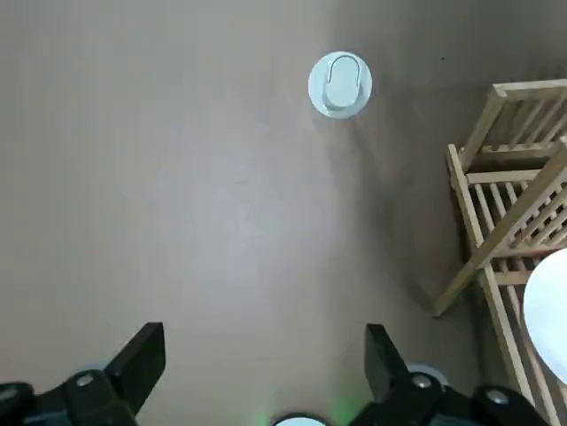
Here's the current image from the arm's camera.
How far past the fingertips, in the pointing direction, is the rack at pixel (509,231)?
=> 22.1 centimetres
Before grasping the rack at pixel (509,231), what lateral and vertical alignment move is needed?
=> Right 24.9 centimetres, then up 0.9 centimetres
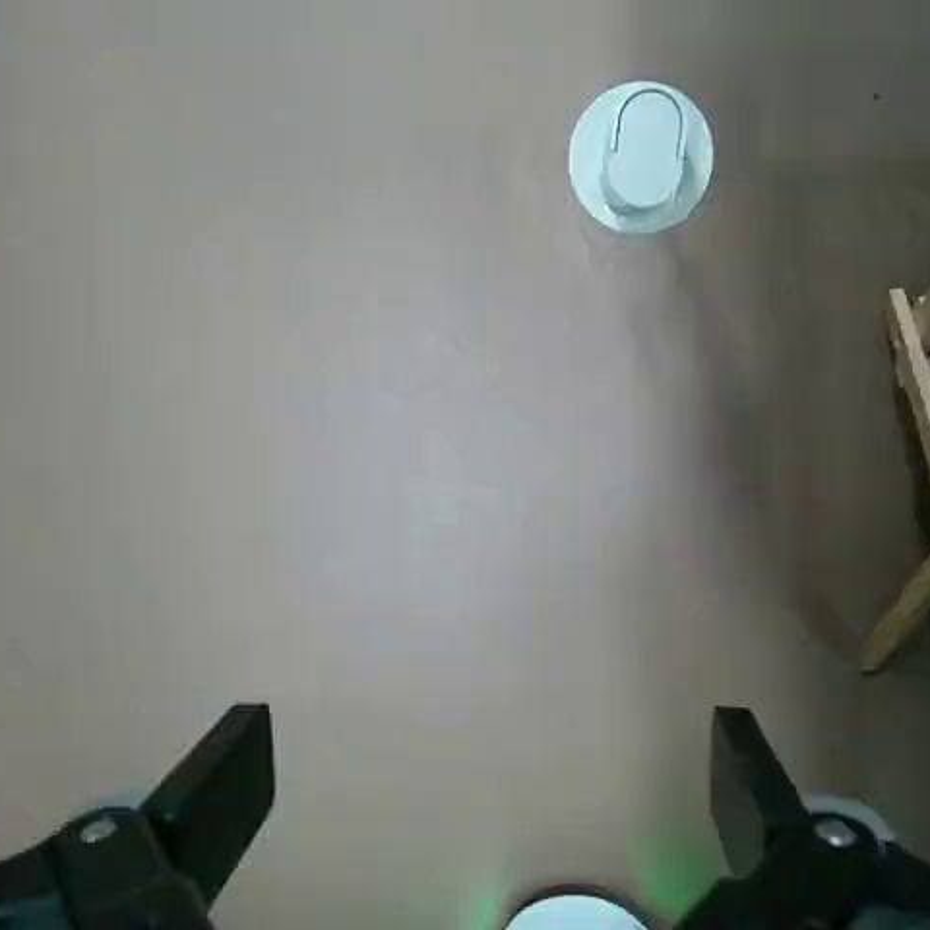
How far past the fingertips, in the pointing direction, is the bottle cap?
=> 15.8 centimetres
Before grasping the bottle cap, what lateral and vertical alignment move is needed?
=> Right 4.5 centimetres, then up 15.7 centimetres
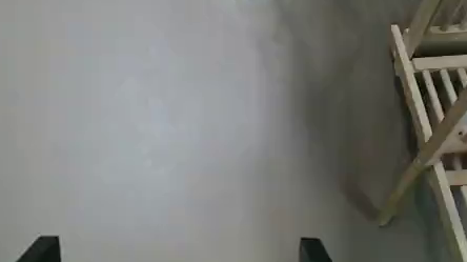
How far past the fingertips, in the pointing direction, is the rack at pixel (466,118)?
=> 23.2 centimetres
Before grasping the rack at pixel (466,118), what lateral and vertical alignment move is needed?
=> Right 25.1 centimetres, then up 1.6 centimetres
